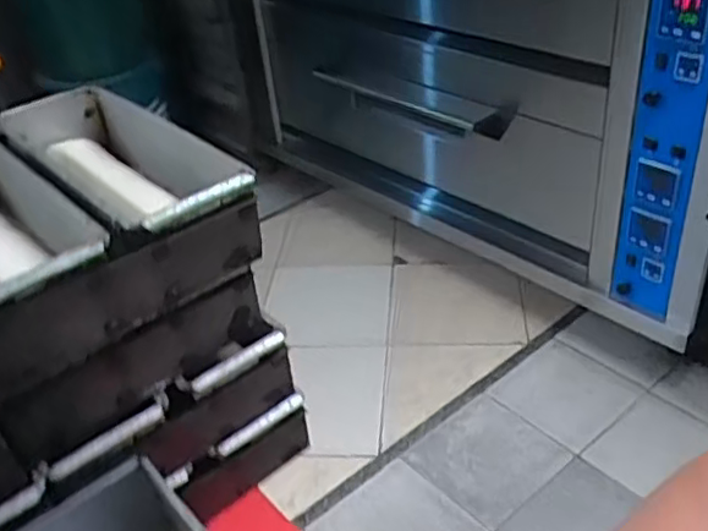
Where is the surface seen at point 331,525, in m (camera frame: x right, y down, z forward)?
(-0.049, 0.581, 1.596)

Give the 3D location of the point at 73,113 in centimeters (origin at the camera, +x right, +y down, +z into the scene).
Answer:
(-35.8, -19.5, 91.7)

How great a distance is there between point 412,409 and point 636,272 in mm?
698

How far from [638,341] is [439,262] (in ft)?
2.32

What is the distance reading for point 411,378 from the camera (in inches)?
80.51

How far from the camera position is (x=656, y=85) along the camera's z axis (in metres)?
1.48

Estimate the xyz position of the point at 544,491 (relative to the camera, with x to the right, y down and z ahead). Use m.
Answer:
(0.437, 0.516, 1.637)

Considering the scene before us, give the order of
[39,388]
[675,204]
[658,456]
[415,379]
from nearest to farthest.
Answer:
[39,388] → [675,204] → [658,456] → [415,379]

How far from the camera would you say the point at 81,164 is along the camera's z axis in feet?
2.76

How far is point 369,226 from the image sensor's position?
9.378 feet

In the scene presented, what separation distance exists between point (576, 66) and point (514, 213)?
2.198 ft

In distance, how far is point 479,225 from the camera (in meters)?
2.17

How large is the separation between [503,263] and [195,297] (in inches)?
62.18

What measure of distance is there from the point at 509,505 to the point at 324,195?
5.207ft

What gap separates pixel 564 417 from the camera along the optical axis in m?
1.85

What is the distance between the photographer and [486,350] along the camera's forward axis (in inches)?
82.24

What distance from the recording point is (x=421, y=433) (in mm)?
1868

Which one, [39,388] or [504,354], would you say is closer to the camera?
[39,388]

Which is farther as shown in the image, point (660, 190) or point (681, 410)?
point (681, 410)

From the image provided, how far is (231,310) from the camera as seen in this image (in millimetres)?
761

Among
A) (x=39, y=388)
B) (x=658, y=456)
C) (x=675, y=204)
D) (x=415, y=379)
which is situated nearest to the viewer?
(x=39, y=388)

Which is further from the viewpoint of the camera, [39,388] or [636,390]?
[636,390]

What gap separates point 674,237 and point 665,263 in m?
0.09
